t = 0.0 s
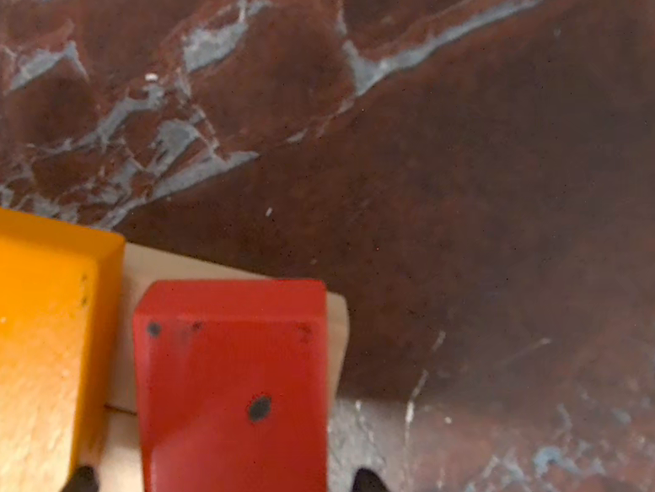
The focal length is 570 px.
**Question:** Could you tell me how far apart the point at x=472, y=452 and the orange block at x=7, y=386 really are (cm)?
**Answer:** 8.8 centimetres or so.

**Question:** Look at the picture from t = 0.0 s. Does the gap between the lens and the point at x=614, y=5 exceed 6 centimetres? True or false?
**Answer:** true

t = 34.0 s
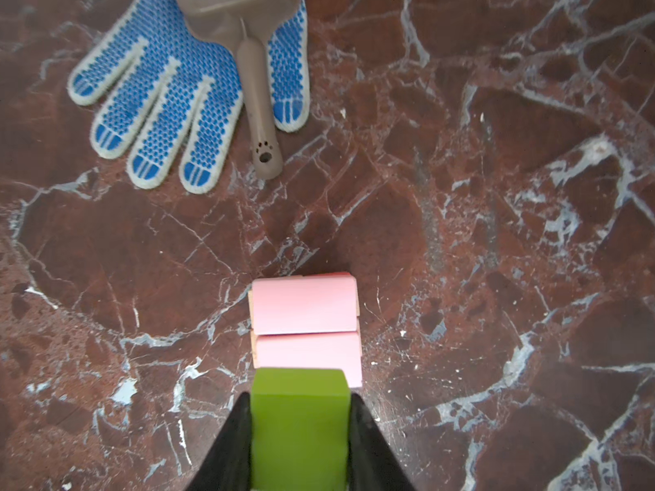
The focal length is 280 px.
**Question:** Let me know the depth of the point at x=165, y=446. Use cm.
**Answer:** Looks like 19.1 centimetres.

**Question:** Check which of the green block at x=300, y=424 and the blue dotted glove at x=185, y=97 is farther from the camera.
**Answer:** It would be the blue dotted glove.

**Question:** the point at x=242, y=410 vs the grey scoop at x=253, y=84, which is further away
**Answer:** The grey scoop at x=253, y=84 is farther.

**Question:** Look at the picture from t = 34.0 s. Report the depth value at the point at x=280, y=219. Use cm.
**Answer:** 20.3 centimetres from the camera.

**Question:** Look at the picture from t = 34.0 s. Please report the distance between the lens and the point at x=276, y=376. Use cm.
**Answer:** I'd estimate 8.7 centimetres.

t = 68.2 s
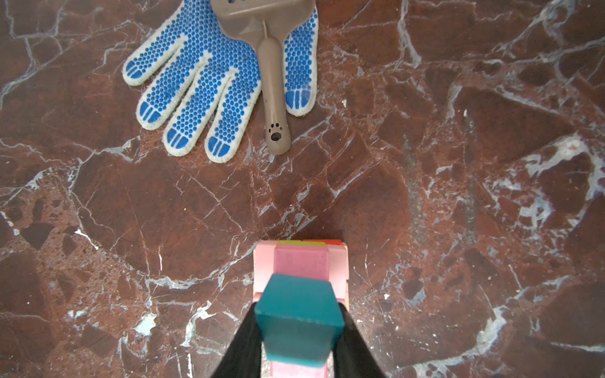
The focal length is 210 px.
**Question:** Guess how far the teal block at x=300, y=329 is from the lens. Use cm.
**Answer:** Approximately 7.8 centimetres.

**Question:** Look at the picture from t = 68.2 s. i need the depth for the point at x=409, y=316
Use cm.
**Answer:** 17.6 centimetres.

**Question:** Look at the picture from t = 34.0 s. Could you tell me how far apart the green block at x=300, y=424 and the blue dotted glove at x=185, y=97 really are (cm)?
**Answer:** 20.8 centimetres or so.

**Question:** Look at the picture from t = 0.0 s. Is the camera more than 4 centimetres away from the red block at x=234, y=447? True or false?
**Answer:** true

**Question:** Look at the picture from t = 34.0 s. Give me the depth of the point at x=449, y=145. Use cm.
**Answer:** Depth: 21.8 centimetres.

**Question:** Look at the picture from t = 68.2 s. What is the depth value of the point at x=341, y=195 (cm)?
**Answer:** Somewhere near 18.4 centimetres.

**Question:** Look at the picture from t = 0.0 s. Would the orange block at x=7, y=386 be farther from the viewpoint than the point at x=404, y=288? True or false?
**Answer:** false

